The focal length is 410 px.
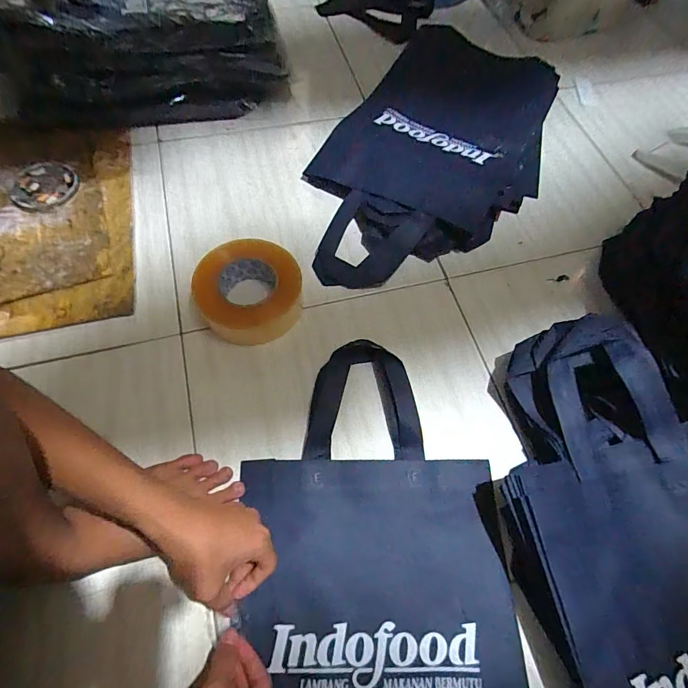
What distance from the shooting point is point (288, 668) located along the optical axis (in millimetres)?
408

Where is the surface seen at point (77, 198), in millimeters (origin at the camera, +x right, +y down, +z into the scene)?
(-425, -232, 654)

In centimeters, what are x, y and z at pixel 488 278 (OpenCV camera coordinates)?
(22.7, -10.2, 64.3)

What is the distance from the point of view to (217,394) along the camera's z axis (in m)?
0.543

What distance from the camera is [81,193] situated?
66.0 centimetres

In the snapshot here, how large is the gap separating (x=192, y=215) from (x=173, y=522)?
497 millimetres

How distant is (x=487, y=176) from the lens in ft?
2.304

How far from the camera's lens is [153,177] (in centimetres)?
69.5

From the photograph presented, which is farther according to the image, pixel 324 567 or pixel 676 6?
pixel 676 6

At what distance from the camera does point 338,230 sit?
2.100ft

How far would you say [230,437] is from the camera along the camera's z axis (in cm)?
51.3

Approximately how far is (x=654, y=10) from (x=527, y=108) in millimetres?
983

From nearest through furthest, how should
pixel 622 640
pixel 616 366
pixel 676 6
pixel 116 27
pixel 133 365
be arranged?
pixel 622 640, pixel 616 366, pixel 133 365, pixel 116 27, pixel 676 6

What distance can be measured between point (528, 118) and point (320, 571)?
0.853m

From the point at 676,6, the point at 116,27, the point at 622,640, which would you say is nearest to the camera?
the point at 622,640

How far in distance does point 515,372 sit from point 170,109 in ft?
2.444

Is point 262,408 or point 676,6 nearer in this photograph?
point 262,408

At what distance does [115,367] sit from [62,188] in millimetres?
335

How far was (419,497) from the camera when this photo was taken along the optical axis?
1.582 ft

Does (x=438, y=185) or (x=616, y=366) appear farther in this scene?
(x=438, y=185)

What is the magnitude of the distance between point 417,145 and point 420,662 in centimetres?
75.2

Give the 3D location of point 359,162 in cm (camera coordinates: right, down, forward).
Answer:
(2.6, -31.2, 70.4)

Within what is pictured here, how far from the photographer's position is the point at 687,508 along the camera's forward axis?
44.4 cm
